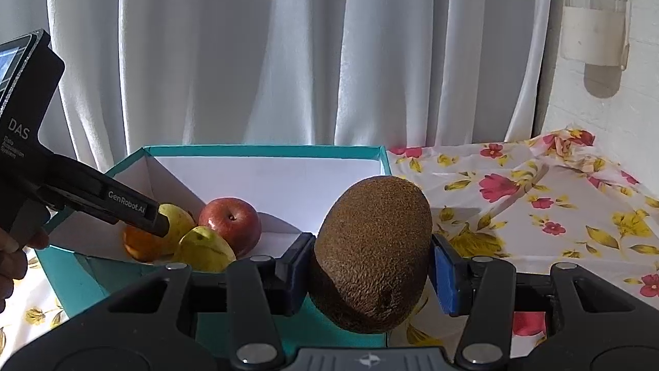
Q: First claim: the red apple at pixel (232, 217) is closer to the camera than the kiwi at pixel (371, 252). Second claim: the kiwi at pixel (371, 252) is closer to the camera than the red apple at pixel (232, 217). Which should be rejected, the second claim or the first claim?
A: The first claim.
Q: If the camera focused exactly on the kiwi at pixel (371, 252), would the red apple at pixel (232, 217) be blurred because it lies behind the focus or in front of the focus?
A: Behind the focus.
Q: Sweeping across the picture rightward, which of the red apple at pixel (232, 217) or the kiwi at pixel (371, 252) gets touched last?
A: The kiwi.
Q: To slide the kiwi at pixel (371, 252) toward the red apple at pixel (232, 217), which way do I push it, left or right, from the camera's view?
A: Left.
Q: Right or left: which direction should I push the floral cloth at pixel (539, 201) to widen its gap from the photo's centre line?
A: Right.
